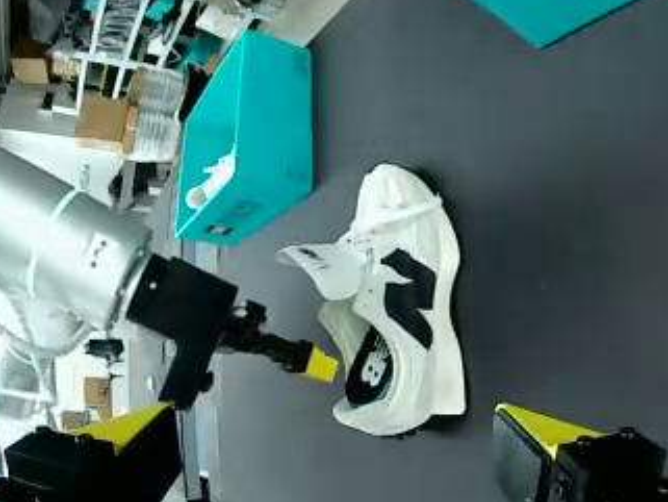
The z-distance from the camera to the shoe near (396, 313) is 40 cm.
The camera's distance to pixel (105, 42) is greater than its distance to pixel (627, 44) by 300 cm.
The image puts pixel (98, 130) at a depth of 255 cm.
